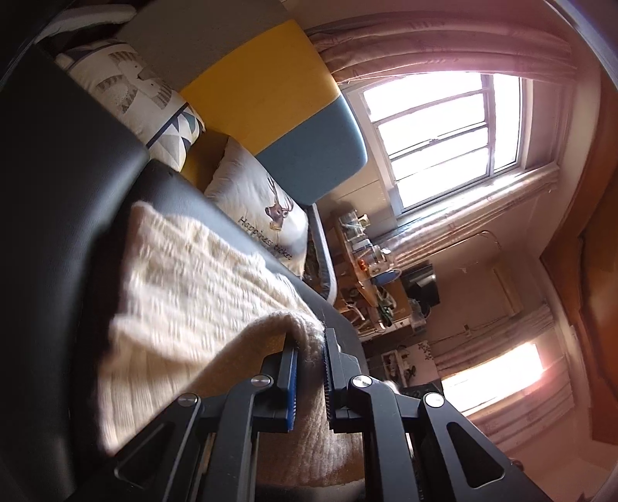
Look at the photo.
**Question:** is the spot at column 133, row 208 behind the spot at column 256, row 416 depth-wise
**Answer:** yes

**Question:** is the spot at column 272, row 394 behind the spot at column 423, row 292 depth-wise
**Answer:** no

**Question:** is the spot at column 112, row 339 behind the spot at column 457, row 300 depth-wise
**Answer:** no

**Question:** What's the distance from my viewpoint to the spot at column 411, row 414? A rough figure will do.
**Answer:** 0.06 m

**Question:** Give the 3D distance separating the spot at column 112, row 339 and the spot at column 133, row 208. A rough figure will do.
**Answer:** 0.13 m

